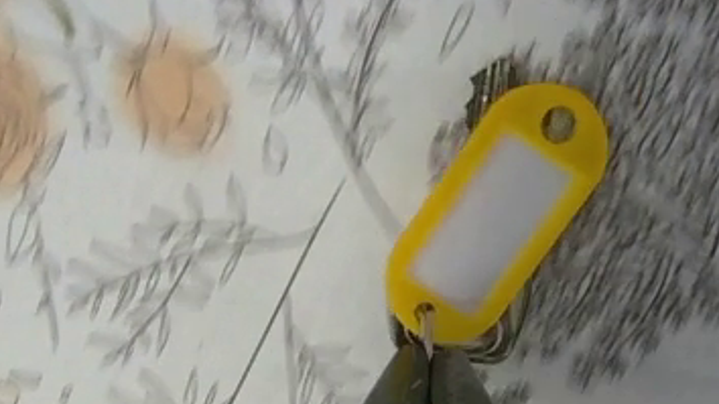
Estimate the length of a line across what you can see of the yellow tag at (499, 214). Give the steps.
Real span: about 2.1 cm
Edges: (443, 176), (549, 248)
Apparent span = sqrt((549 - 443)^2 + (248 - 176)^2) = 128 px
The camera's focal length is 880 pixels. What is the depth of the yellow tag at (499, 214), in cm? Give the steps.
Distance = focal length * real span / apparent span = 880 * 2.1 / 128 = 14.4 cm
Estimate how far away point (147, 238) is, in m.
0.166
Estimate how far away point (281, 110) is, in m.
0.156
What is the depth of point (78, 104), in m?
0.161
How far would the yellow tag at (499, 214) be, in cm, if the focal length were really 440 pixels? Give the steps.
Distance = focal length * real span / apparent span = 440 * 2.1 / 128 = 7.2 cm
